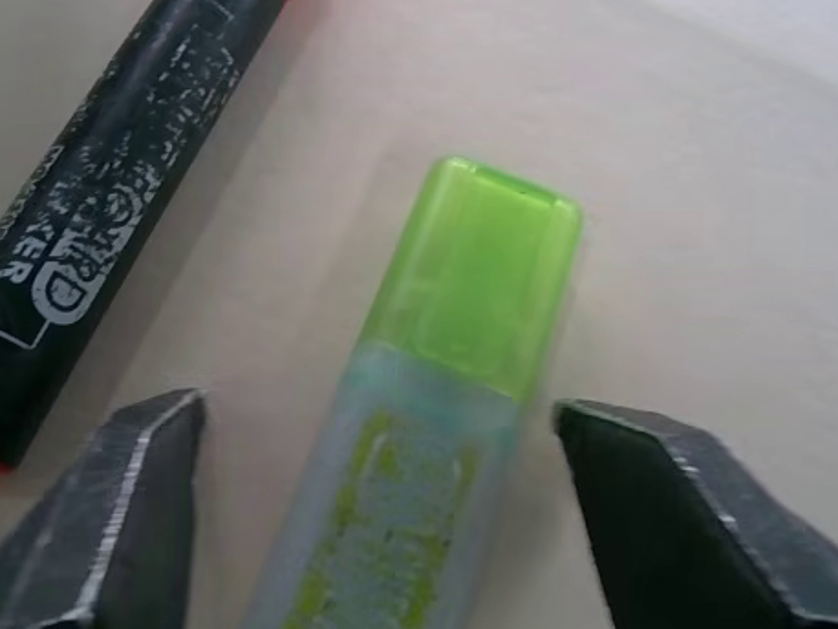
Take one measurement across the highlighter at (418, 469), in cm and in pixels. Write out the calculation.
Physical span ≈ 2.5 cm
Edge pixels: (322, 432), (495, 500)
Span in pixels = √((495 - 322)² + (500 - 432)²) = 186 px
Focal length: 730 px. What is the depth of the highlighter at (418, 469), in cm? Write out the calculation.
Depth = focal length × physical span / span in pixels = 730 × 2.5 / 186 = 9.8 cm
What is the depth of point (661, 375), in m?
0.11
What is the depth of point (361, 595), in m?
0.09
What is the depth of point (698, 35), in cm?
13.6
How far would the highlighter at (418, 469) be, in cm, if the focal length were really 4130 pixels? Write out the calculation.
Depth = focal length × physical span / span in pixels = 4130 × 2.5 / 186 = 55.5 cm
